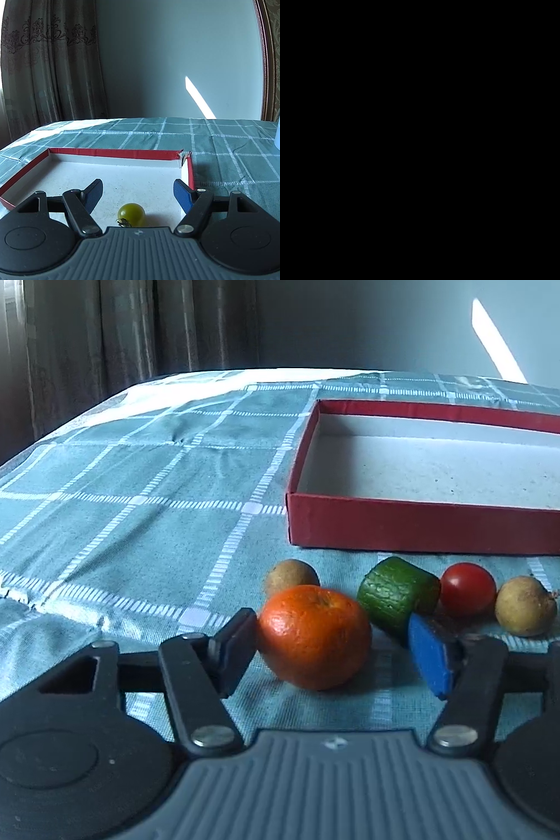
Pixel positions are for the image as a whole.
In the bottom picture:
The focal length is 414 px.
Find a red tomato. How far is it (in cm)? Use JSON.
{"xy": [467, 589], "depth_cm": 18.1}
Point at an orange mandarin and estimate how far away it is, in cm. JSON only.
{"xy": [314, 634], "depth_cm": 13.1}
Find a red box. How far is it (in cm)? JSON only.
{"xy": [457, 533], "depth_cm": 21.8}
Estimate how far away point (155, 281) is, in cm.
84.0
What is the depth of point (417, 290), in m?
1.059
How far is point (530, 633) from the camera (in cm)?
16.9
